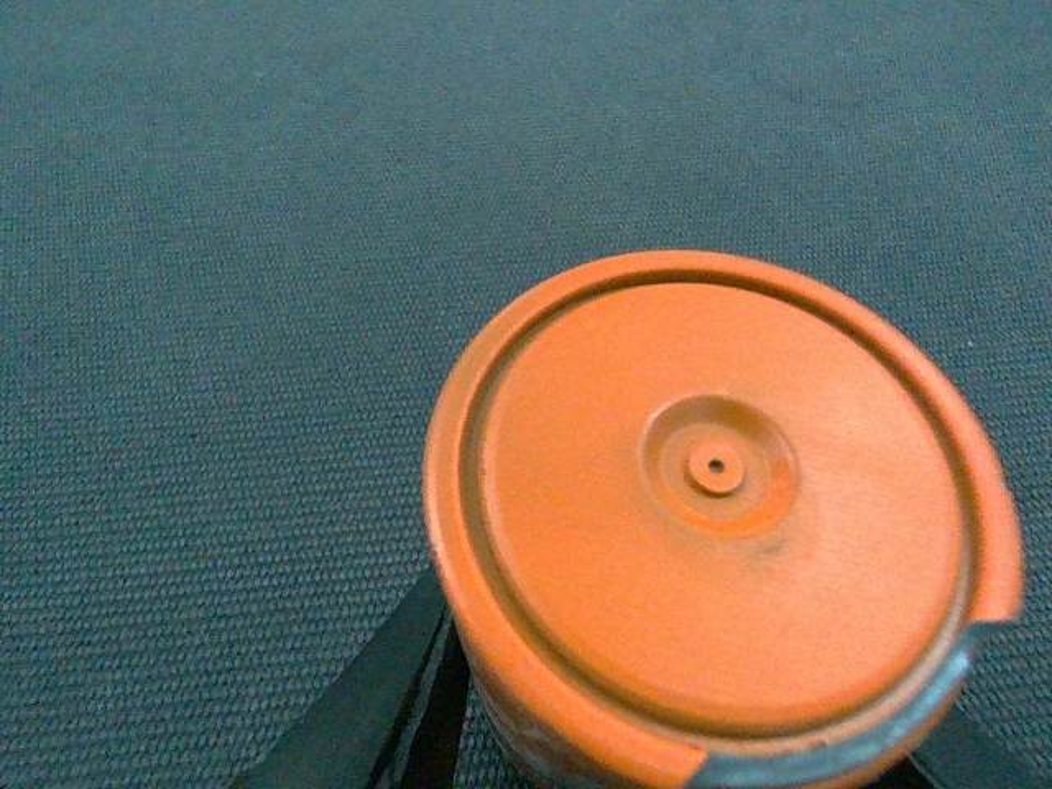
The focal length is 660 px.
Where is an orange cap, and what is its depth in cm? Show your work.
Pixel: (720, 516)
Edge pixels: (427, 516), (1014, 521)
Apparent size = sqrt((1014 - 427)^2 + (521 - 516)^2) = 587 px
Real size ≈ 5.3 cm
Depth = focal length * real size / apparent size = 660 * 5.3 / 587 = 6.0 cm
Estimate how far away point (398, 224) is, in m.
0.184
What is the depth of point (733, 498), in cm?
6.1
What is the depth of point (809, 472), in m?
0.062
